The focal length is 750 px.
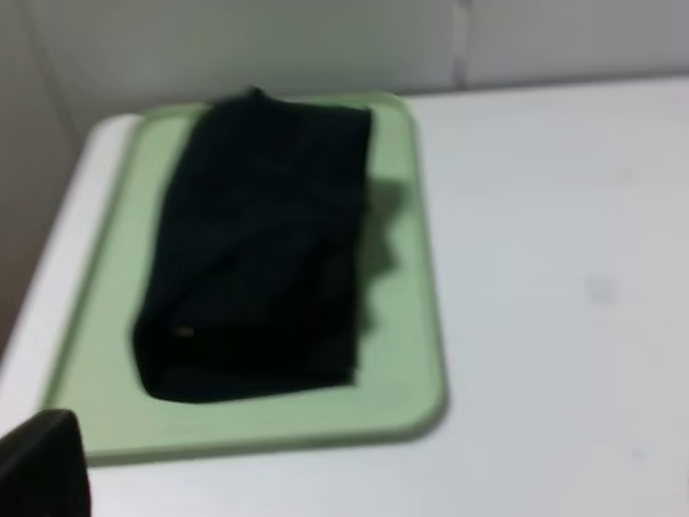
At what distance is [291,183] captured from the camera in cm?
54.3

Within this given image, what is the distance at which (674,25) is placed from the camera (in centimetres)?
68.8

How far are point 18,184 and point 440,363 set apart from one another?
1.713ft

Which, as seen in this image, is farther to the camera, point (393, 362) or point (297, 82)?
point (297, 82)

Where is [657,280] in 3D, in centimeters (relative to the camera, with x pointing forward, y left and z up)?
(54.3, -22.4, -1.6)

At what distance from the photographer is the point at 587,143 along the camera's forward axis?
65.7 cm

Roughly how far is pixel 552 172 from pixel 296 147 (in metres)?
0.221

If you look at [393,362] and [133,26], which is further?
[133,26]

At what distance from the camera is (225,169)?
21.89 inches

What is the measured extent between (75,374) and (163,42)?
1.099 feet

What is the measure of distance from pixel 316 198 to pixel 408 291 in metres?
0.096

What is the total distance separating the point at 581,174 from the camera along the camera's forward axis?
0.629 m

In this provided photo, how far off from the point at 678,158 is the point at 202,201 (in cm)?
39.3

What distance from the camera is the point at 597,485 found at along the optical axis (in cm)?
43.9

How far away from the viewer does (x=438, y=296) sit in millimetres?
545

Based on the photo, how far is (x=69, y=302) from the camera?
560 millimetres

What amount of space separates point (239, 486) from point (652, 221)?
365 millimetres

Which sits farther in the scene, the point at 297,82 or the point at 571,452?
the point at 297,82

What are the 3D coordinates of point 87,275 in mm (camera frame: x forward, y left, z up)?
(578, 194, -13)

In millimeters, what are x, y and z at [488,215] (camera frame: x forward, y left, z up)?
(604, -115, 34)

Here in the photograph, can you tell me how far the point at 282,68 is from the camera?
2.363ft
